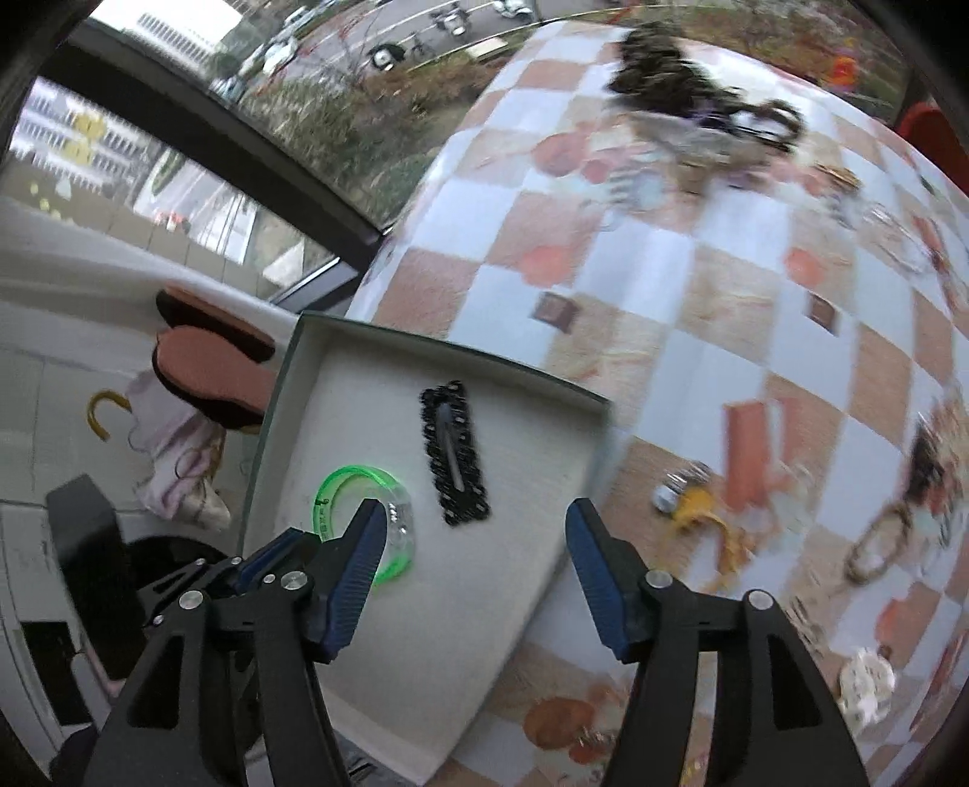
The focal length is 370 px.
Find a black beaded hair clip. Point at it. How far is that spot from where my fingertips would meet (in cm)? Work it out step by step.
Where the fingertips would meet: at (477, 515), depth: about 12.9 cm
Black beaded hair clip: at (446, 416), depth: about 21.6 cm
Forward = object depth - fingertip depth = 21.6 - 12.9 = 8.7 cm
Right of the fingertips: about -1.8 cm
Down from the fingertips: about -3.4 cm
Straight-line distance = sqrt(forward^2 + right^2 + down^2) = sqrt(8.7^2 + (-1.8)^2 + (-3.4)^2) = 9.5 cm
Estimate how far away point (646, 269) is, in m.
0.196
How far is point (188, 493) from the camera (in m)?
0.435
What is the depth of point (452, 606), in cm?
20.5
